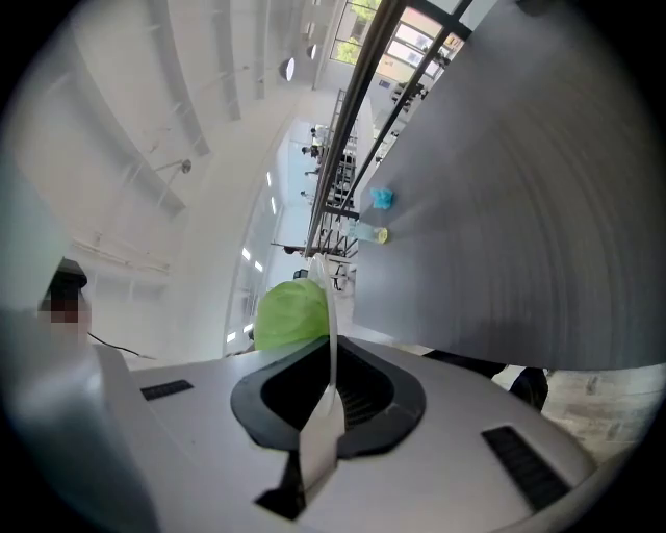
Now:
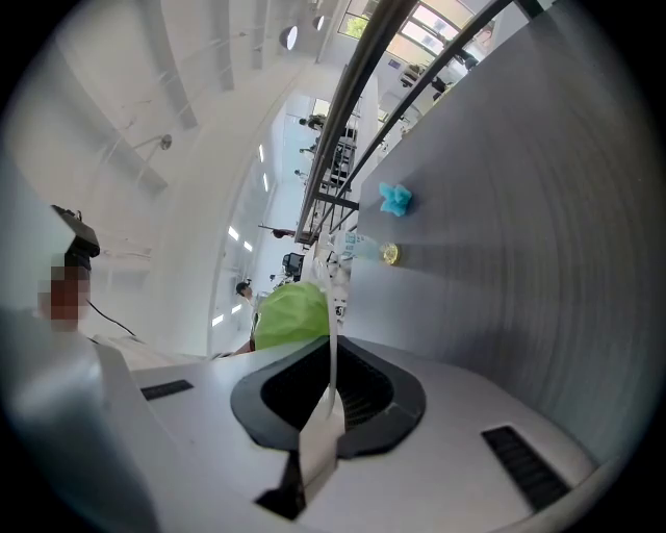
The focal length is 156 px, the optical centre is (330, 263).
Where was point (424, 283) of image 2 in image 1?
[405, 246]
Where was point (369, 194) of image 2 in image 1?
[367, 199]
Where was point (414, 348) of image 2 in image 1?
[405, 292]
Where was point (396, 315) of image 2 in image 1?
[391, 276]
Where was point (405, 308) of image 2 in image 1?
[396, 268]
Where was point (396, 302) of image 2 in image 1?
[390, 267]
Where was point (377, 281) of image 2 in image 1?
[376, 260]
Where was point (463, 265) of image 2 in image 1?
[425, 225]
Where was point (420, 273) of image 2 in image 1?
[402, 241]
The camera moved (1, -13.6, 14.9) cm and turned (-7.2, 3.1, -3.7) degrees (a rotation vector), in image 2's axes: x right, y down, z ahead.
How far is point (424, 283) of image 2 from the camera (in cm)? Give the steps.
In image 1: (405, 246)
Lens distortion: too large to triangulate
Estimated depth ~ 29.9 cm
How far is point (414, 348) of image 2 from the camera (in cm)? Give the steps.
In image 1: (405, 292)
Lens distortion: too large to triangulate
Estimated depth ~ 27.9 cm
